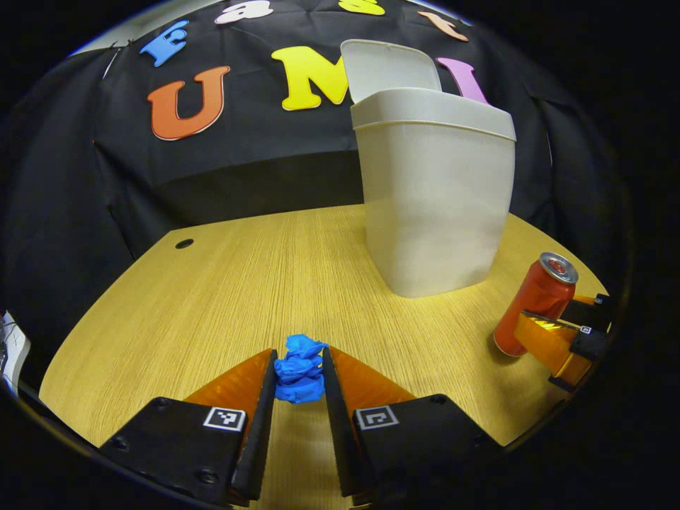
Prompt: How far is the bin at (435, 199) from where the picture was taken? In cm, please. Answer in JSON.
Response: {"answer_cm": 21.8}

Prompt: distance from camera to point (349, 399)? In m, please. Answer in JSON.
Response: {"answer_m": 0.081}

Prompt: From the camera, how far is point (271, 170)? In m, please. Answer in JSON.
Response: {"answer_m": 0.562}

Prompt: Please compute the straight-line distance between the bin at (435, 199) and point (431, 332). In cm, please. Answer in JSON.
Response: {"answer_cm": 17.6}

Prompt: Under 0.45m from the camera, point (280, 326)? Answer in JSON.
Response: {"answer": true}

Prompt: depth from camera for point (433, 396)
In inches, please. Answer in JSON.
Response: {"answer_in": 2.8}

